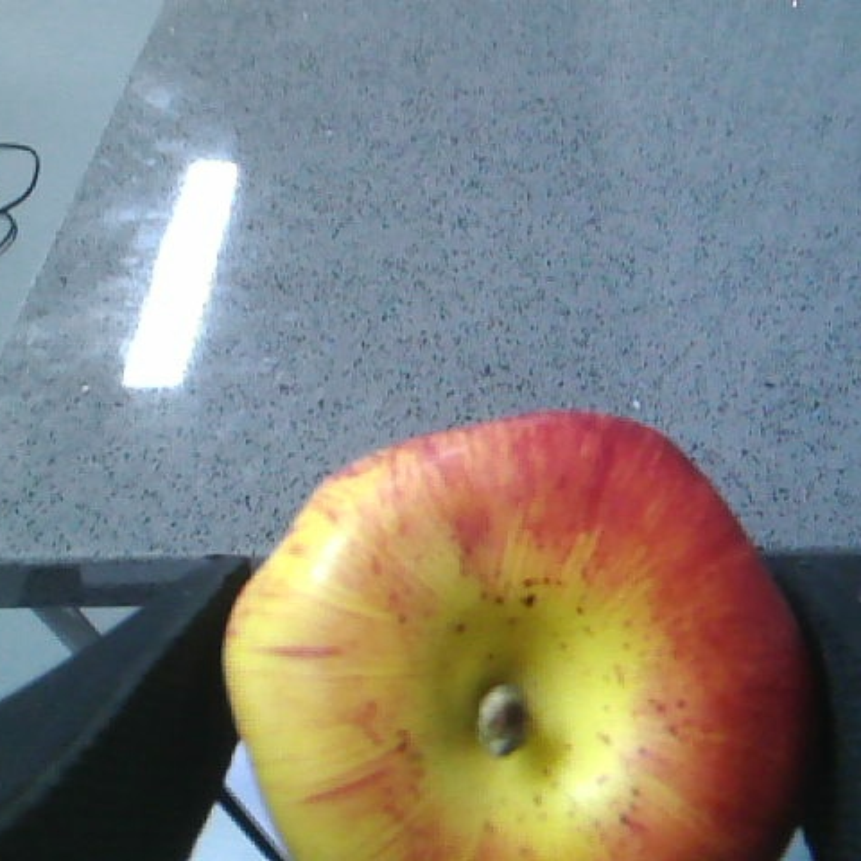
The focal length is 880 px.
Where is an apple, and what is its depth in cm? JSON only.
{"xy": [521, 591], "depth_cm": 9.4}
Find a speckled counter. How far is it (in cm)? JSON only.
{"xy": [539, 214], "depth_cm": 46.1}
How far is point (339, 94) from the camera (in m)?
0.529
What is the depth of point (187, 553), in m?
0.329
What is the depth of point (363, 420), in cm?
37.1
